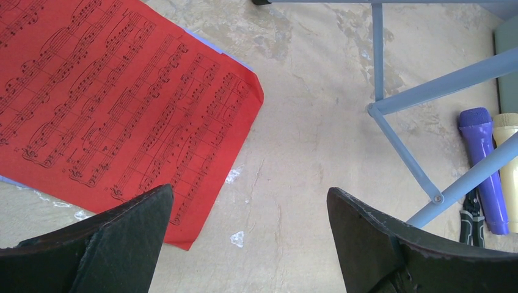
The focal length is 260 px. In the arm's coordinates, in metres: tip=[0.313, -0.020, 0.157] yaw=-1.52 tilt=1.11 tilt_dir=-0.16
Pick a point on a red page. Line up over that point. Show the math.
Red page: pixel (130, 106)
Where the gripper would land: (199, 198)
Gap right in the image ≈ -0.076 m
Gap up in the image ≈ 0.089 m
Image right, in the arm's axes = (cos(yaw), sin(yaw)) = (cos(-1.52), sin(-1.52)) = (0.051, -0.999)
Image up, in the arm's axes = (-sin(yaw), cos(yaw)) = (0.999, 0.051)
Move = gap right × image right + gap up × image up = -0.076 × (0.051, -0.999) + 0.089 × (0.999, 0.051) = (0.085, 0.080) m
Target = tip + move = (0.313, -0.020) + (0.085, 0.080) = (0.398, 0.060) m
Length of the move = √(0.085² + 0.080²) = 0.117 m
Lined up already (within 0.02 m)? 0.117 ≥ 0.02, so no
